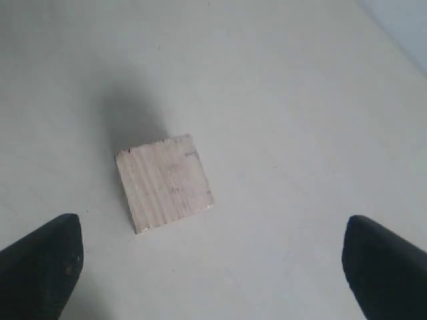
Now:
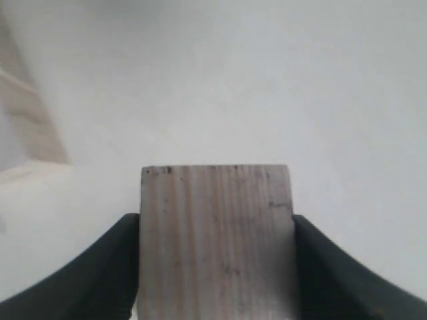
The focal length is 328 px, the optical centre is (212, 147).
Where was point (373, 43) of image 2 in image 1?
[260, 66]
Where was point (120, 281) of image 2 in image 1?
on the gripper
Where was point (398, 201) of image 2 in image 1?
[309, 203]
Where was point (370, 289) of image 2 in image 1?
on the gripper
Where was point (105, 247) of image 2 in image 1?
on the gripper
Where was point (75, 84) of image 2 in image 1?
out of view
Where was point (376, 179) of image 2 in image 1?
[286, 186]
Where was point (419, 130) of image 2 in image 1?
[314, 136]
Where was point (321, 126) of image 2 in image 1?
[228, 144]
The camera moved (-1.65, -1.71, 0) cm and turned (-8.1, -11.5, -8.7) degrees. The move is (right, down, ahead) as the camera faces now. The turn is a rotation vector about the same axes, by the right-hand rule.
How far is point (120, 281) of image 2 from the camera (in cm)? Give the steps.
In image 1: it moves with the camera, so can't triangulate
Depth ≈ 9.5 cm
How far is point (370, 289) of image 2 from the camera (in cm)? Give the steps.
In image 1: it moves with the camera, so can't triangulate
Depth ≈ 7.3 cm
